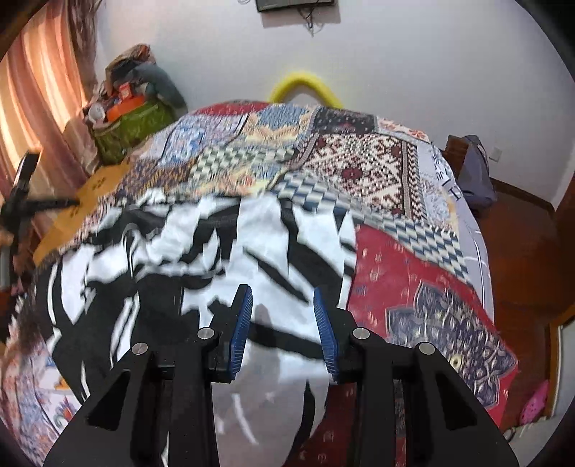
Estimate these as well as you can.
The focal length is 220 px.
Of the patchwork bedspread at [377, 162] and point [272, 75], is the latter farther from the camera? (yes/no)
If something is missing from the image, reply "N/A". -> yes
